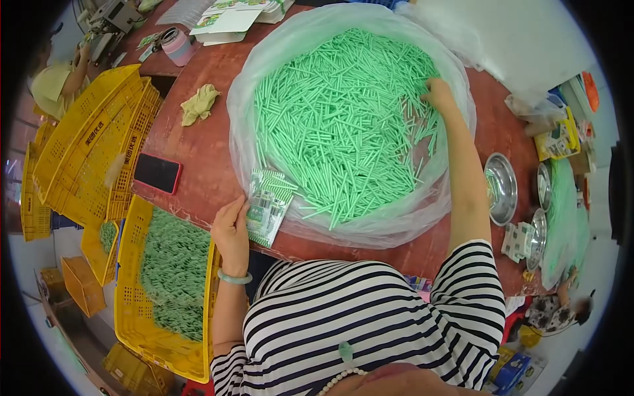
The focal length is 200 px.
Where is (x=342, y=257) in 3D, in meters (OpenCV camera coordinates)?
(0.055, 0.131, 0.401)

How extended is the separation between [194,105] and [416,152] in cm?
54.0

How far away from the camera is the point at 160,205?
0.38m

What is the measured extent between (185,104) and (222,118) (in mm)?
118

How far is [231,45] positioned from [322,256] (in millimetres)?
609

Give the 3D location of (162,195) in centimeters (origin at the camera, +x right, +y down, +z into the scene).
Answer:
(-36.6, 0.5, 38.0)

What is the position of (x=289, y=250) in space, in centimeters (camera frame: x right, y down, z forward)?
(-5.5, 11.6, 40.0)

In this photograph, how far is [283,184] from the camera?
1.264ft

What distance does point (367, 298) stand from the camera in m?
0.23

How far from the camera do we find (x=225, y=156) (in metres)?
0.40

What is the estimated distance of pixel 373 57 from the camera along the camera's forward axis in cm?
39.8

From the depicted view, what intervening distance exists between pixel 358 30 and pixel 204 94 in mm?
425

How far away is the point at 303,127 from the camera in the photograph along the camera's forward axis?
355 mm

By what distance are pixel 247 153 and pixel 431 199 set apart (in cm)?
40.4

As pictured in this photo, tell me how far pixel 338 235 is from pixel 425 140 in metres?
0.31

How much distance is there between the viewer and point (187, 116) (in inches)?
15.16

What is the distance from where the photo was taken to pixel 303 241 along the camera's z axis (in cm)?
40.7

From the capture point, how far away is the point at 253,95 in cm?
34.7
